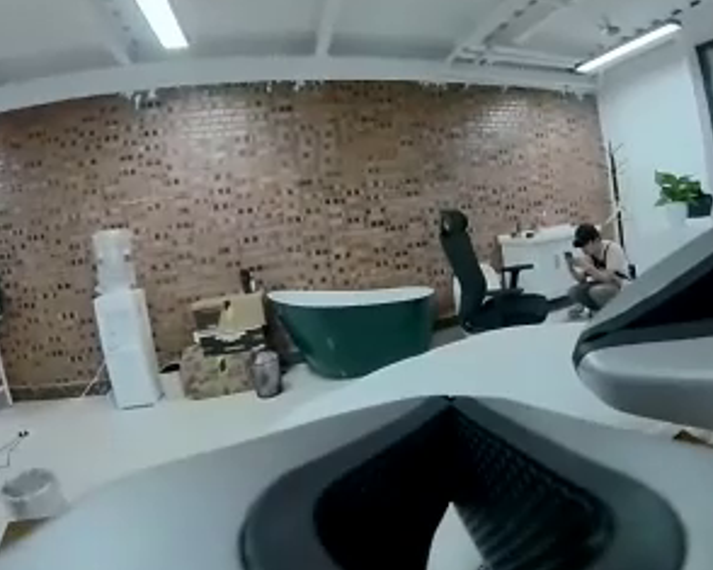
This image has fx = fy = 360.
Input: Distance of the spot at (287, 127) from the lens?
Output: 324.5 centimeters
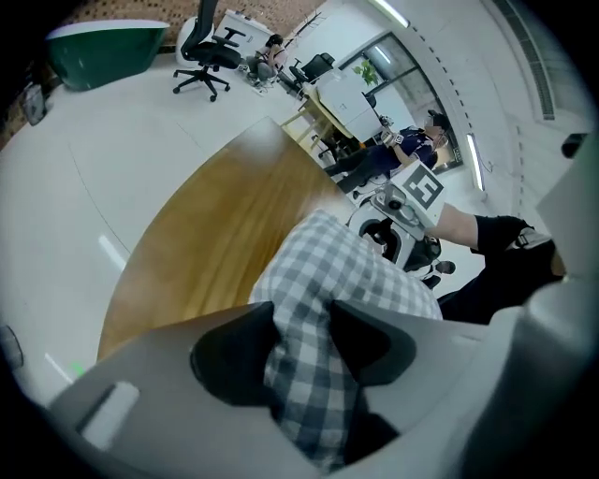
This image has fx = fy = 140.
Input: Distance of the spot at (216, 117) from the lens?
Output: 92.9 centimeters
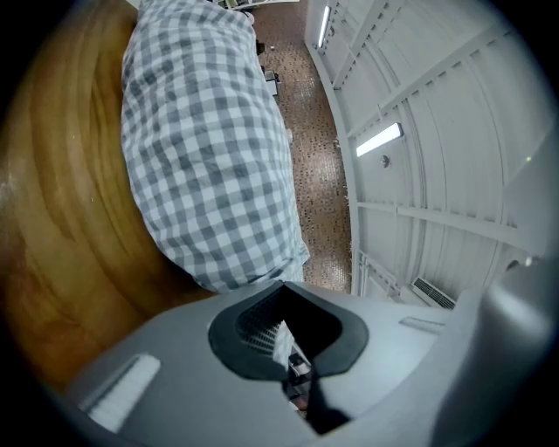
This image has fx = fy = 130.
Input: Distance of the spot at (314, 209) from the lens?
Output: 306.3 centimeters
